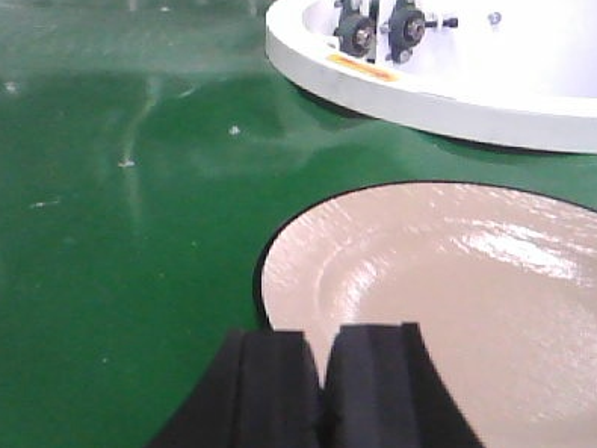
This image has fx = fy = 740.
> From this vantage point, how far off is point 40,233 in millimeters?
It's 456 millimeters away.
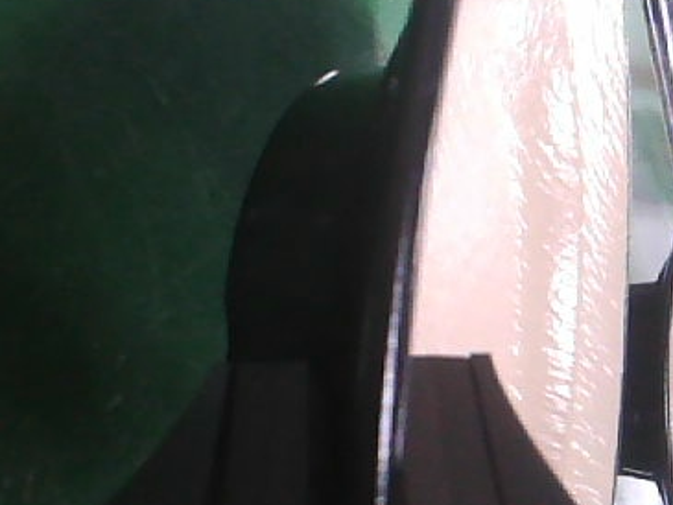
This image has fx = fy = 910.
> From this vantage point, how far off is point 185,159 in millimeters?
It's 232 millimeters away.
